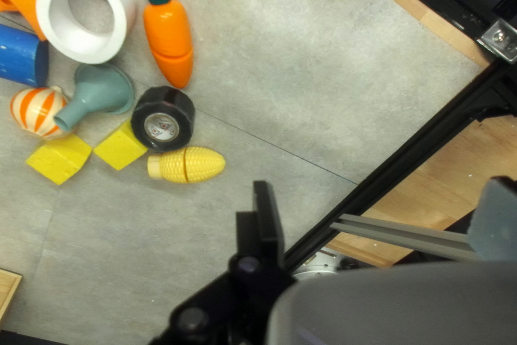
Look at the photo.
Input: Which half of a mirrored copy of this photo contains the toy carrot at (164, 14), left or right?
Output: right
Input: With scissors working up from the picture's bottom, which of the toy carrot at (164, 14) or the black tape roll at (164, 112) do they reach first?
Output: the black tape roll
